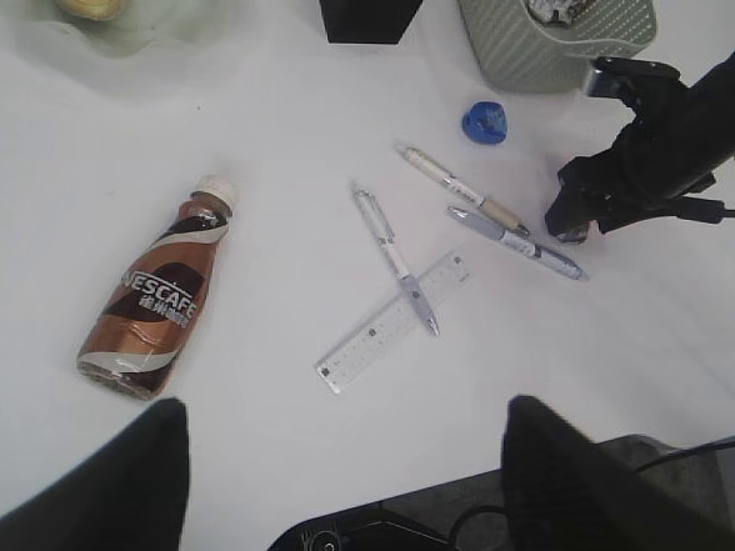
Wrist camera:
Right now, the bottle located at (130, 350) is 29.3 cm from the gripper tips.
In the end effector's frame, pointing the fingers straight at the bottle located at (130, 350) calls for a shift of 13.1 cm left and 10.6 cm down.
